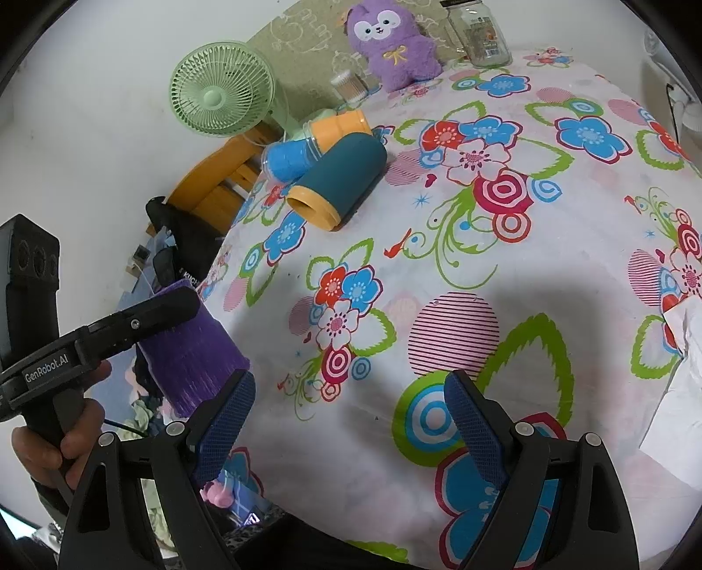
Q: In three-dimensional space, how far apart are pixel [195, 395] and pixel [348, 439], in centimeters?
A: 10.0 centimeters
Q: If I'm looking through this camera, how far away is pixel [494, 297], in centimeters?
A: 14.7 centimeters
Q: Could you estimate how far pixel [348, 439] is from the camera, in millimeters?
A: 160 millimeters
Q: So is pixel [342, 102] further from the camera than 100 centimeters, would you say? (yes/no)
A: no
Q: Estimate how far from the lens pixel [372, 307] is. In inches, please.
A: 7.9 inches
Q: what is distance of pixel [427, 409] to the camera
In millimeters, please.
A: 141 millimeters
